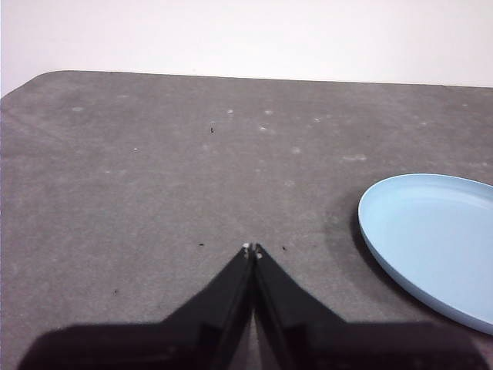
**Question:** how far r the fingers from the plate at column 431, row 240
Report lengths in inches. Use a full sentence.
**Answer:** The Euclidean distance from the gripper fingertips to the plate at column 431, row 240 is 10.3 in.

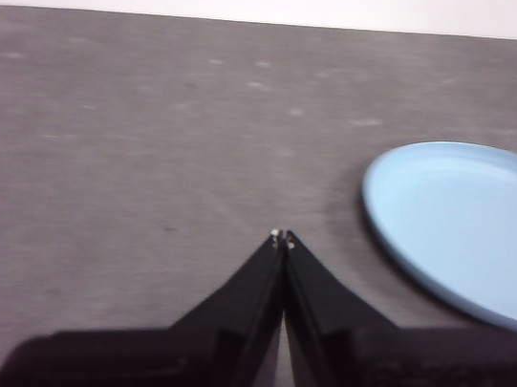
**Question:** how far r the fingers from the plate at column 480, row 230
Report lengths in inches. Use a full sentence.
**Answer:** The Euclidean distance from the gripper fingertips to the plate at column 480, row 230 is 10.1 in.

